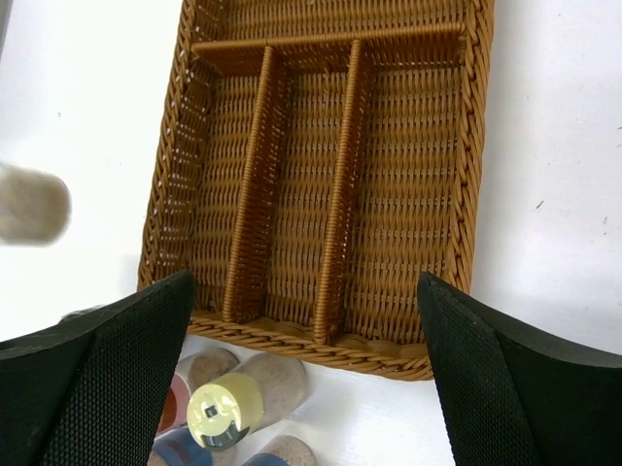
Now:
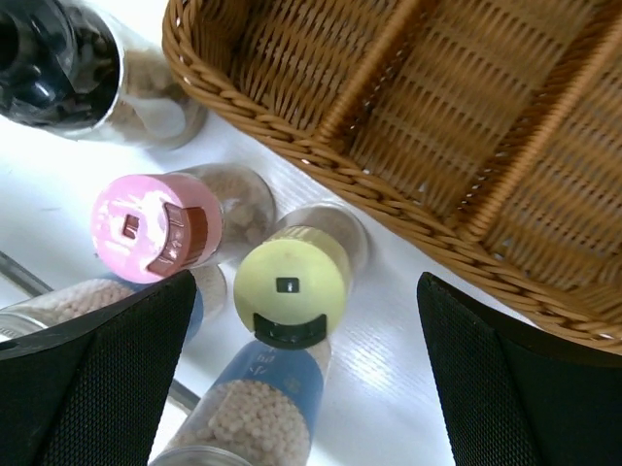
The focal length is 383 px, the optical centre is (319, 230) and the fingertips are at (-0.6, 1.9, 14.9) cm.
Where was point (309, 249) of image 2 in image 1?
[213, 387]
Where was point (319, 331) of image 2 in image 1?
[233, 432]
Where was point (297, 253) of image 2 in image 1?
[209, 391]
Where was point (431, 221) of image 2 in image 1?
[299, 340]
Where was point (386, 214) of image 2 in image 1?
[272, 346]
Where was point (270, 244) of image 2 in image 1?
[196, 392]
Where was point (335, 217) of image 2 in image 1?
[259, 359]
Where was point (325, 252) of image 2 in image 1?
[222, 385]
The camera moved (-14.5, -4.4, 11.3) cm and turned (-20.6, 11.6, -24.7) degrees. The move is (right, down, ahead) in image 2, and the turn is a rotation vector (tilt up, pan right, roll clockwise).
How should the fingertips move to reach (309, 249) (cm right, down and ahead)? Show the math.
Same point in image 1: (213, 387)
Lens distortion: small
Without the rotation = (213, 387) rotated by (20.6, -11.6, 24.7) degrees = (104, 176)
Disparity in x = 104 − 309 = -205 px
Pixels from centre = 104 − 319 = -215 px
Depth = (focal length × move right − pixels from centre × move ahead) ÷ disparity = (383 × (-14.5) − (-215) × 11.3) ÷ (-205) = (-5553.5 − (-2429.5)) ÷ (-205) = -3124 ÷ (-205) = 15.2 cm
Right of the camera = (x − centre x) × depth ÷ focal length = (309 − 319) × 15.2 ÷ 383 = -0.4 cm
Down from the camera = (y − centre y) × depth ÷ focal length = (249 − 230) × 15.2 ÷ 383 = 0.8 cm
Offset = (right, down, depth) − fingertips = (-0.4, 0.8, 15.2) − (-0.6, 1.9, 14.9) = (0.2, -1.1, 0.3) cm
Would the fingertips close on that exact spot? maybe
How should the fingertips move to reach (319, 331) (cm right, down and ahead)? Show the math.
Same point in image 1: (233, 432)
Lens distortion: small
Without the rotation = (233, 432) rotated by (20.6, -11.6, 24.7) degrees = (112, 223)
Disparity in x = 112 − 319 = -207 px
Pixels from centre = 112 − 319 = -207 px
Depth = (focal length × move right − pixels from centre × move ahead) ÷ disparity = (383 × (-14.5) − (-207) × 11.3) ÷ (-207) = (-5553.5 − (-2339.1)) ÷ (-207) = -3214.4 ÷ (-207) = 15.5 cm
Right of the camera = (x − centre x) × depth ÷ focal length = (319 − 319) × 15.5 ÷ 383 = 0.0 cm
Down from the camera = (y − centre y) × depth ÷ focal length = (331 − 230) × 15.5 ÷ 383 = 4.1 cm
Offset = (right, down, depth) − fingertips = (0.0, 4.1, 15.5) − (-0.6, 1.9, 14.9) = (0.6, 2.2, 0.6) cm
Would the fingertips close on that exact spot? no
